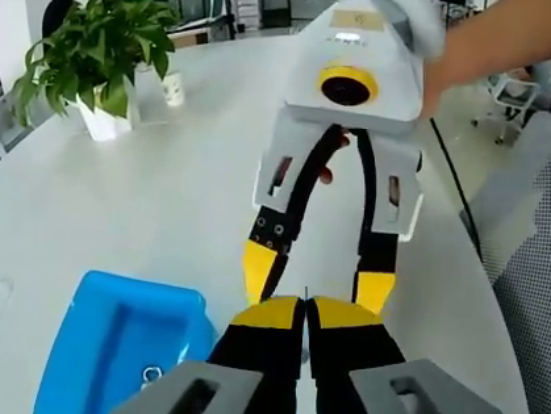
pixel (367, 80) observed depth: 10.4 centimetres
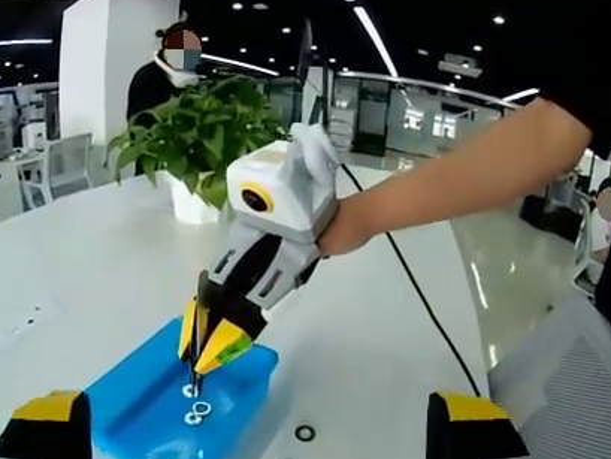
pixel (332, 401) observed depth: 28.9 centimetres
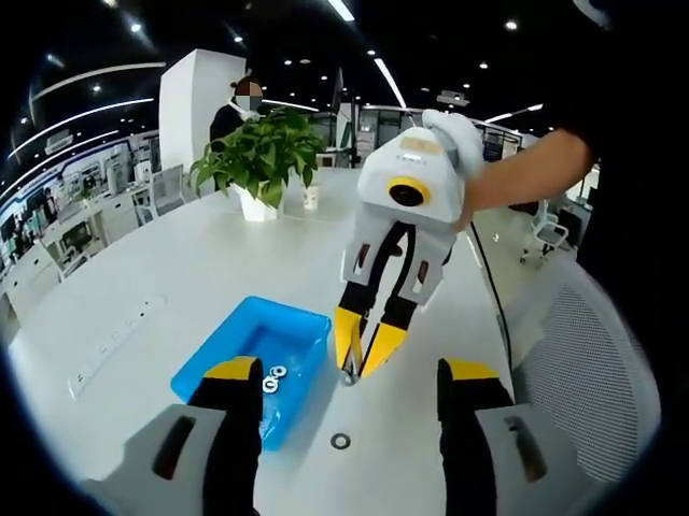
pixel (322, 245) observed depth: 52.6 centimetres
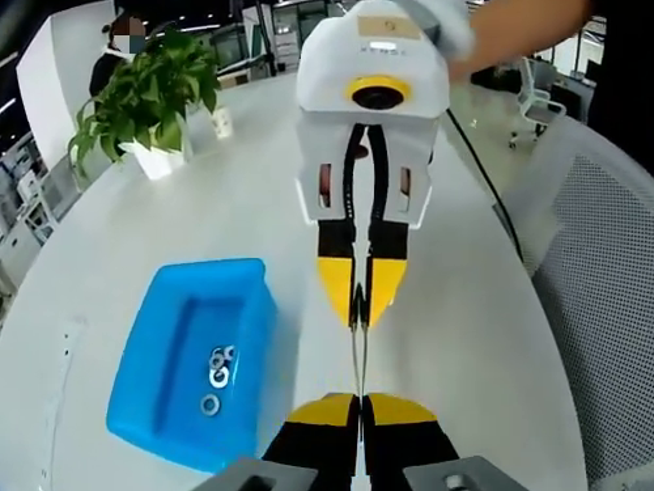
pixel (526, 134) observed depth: 228.5 centimetres
